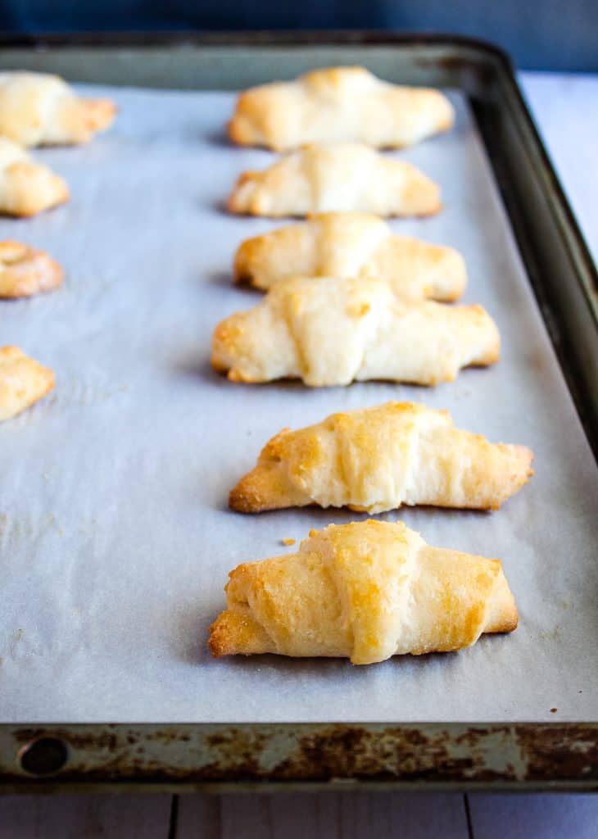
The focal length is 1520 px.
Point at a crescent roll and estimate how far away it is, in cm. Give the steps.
Location: (362, 599)
Edges: (216, 619), (508, 589)
Apparent size = √((508 − 216)² + (619 − 589)²) = 294 px
Real size ≈ 10.5 cm
Distance = focal length × real size ÷ apparent size = 1520 × 10.5 ÷ 294 = 54.3 cm
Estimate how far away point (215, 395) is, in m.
0.677
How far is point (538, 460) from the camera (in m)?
0.640
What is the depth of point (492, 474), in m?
0.606
